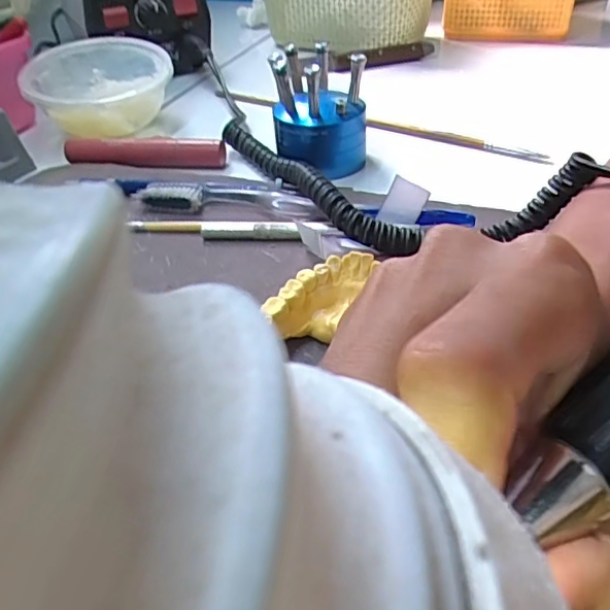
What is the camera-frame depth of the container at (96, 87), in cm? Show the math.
Opposite edges: (18, 78), (171, 78)
Real span across the view ≈ 11.4 cm
Span in pixels = 171 - 18 = 153 px
Focal length ≈ 600 px
Depth = focal length * real span / span in pixels = 600 * 11.4 / 153 = 44.7 cm
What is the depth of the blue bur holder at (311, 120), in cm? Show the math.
Opposite edges: (323, 43), (324, 176)
Real span across the view ≈ 8.2 cm
Span in pixels = sqrt((324 - 323)^2 + (176 - 43)^2) = 133 px
Depth = focal length * real span / span in pixels = 600 * 8.2 / 133 = 37.0 cm
